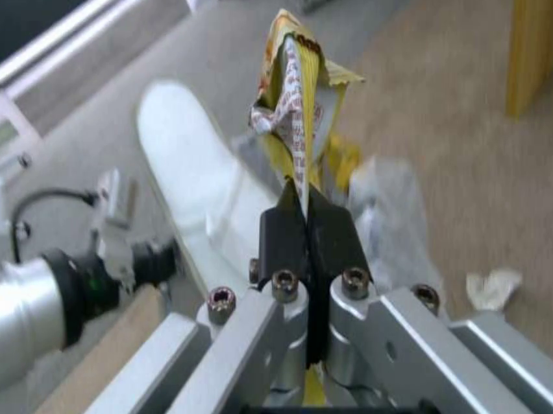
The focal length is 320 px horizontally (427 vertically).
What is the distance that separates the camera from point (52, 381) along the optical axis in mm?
867

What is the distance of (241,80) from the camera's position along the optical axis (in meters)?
1.523

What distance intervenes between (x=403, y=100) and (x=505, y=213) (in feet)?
1.333

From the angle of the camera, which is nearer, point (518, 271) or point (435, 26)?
point (518, 271)

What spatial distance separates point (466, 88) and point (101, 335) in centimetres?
114.3

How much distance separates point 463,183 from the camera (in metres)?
0.673

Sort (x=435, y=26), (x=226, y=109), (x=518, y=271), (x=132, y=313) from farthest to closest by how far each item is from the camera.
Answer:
(x=226, y=109) > (x=435, y=26) > (x=132, y=313) > (x=518, y=271)

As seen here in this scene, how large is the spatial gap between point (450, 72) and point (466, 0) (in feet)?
1.124

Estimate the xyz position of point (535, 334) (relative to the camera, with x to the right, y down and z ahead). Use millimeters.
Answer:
(391, 145, 475)

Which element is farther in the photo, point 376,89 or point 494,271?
point 376,89

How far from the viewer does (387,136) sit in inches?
33.78

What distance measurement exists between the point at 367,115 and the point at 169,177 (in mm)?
789

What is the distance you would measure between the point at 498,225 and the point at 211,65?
5.279 feet

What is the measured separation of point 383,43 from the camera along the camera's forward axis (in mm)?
1153

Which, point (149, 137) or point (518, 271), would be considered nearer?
point (149, 137)

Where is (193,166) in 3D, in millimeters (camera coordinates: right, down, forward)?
(-76, -28, 283)

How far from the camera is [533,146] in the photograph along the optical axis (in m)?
0.653

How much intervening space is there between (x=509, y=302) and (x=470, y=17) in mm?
808

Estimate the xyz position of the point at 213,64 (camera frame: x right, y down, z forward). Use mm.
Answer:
(-368, -631, 1817)

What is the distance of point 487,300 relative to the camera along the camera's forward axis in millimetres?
520

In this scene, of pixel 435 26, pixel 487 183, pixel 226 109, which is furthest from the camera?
pixel 226 109

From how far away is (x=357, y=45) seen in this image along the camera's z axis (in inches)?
48.36

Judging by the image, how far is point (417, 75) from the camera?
3.132 feet
